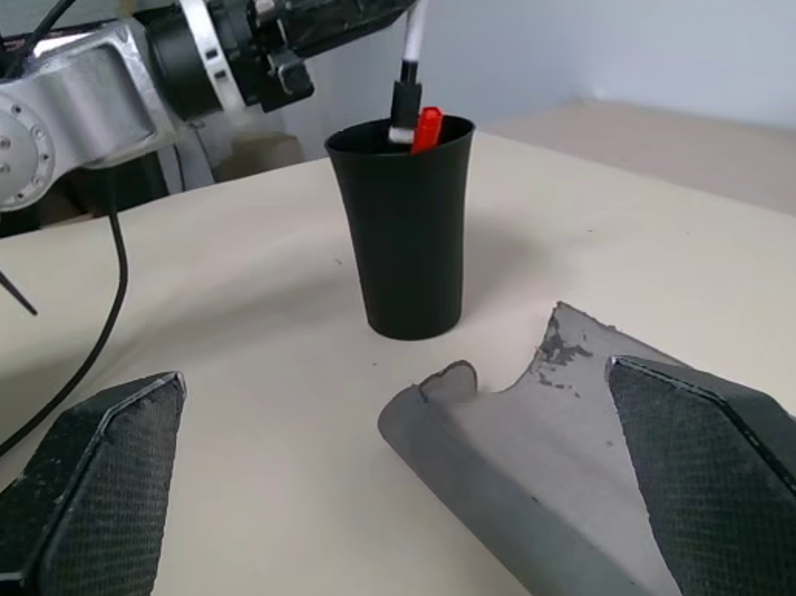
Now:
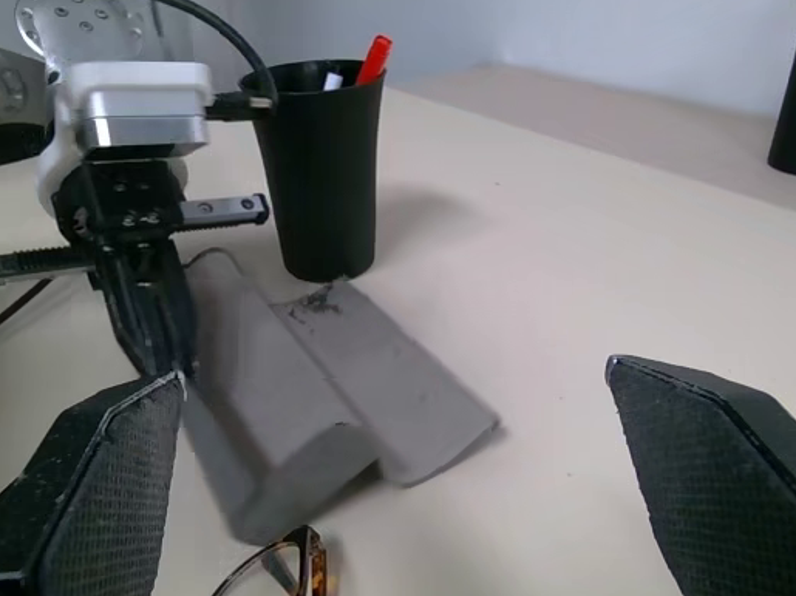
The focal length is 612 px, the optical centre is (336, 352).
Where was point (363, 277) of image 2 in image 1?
[450, 333]
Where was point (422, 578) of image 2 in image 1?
out of view
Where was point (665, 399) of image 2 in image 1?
on the gripper
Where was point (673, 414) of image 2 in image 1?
on the gripper
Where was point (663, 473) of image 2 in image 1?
on the gripper
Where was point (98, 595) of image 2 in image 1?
on the gripper
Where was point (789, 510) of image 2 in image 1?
on the gripper
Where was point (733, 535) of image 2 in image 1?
on the gripper
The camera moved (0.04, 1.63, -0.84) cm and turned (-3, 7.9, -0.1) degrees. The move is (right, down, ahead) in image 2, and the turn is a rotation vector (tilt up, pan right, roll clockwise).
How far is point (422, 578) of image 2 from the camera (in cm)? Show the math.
In image 1: out of view, so can't triangulate
Depth ≈ 20.4 cm
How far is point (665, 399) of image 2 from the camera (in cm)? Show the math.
In image 1: it moves with the camera, so can't triangulate
Depth ≈ 8.5 cm
